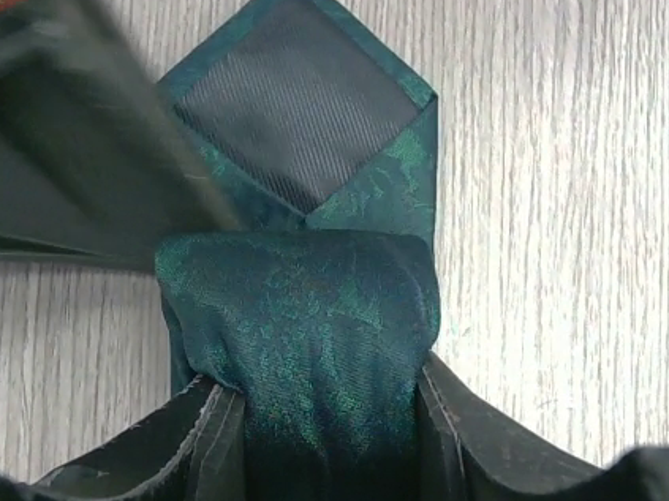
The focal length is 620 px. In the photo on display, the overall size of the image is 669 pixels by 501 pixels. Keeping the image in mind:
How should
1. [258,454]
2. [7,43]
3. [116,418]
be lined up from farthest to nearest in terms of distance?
[116,418] → [258,454] → [7,43]

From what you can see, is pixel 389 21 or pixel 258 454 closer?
pixel 258 454

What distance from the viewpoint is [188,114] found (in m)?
0.177

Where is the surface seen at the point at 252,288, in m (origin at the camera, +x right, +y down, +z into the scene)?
(-0.016, 0.008, 0.124)

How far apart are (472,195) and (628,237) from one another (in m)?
0.046

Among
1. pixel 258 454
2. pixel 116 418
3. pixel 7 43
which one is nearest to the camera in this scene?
pixel 7 43

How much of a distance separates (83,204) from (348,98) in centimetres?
8.0

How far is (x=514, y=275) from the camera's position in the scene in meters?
0.175

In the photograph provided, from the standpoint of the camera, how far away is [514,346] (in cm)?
17.2

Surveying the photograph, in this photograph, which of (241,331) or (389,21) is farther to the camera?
(389,21)

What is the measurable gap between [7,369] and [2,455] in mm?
24

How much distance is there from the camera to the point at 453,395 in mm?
106

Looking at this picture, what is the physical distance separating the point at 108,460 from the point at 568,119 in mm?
156

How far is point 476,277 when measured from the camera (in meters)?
0.175

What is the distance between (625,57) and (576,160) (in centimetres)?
3.5

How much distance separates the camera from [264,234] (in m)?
0.134

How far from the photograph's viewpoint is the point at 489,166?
18.0 centimetres

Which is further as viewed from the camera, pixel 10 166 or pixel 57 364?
pixel 57 364

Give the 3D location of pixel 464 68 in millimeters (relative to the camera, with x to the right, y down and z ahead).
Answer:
(38, -53, 184)

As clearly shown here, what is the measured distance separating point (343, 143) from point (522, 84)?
5.6cm

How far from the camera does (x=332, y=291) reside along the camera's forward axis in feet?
0.410

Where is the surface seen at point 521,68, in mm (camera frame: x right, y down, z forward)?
(55, -53, 184)

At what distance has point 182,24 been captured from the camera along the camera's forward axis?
188 millimetres
